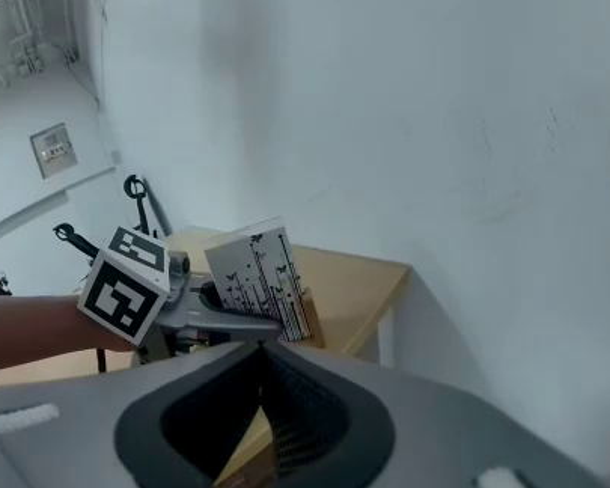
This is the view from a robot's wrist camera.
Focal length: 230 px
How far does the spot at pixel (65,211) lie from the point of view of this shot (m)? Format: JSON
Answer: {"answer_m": 1.83}
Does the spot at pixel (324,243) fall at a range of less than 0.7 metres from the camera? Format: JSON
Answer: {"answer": true}
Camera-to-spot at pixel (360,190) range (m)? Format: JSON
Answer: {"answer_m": 0.33}
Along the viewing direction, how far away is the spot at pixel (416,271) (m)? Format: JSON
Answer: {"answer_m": 0.33}
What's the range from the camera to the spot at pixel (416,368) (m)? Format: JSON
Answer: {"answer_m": 0.42}
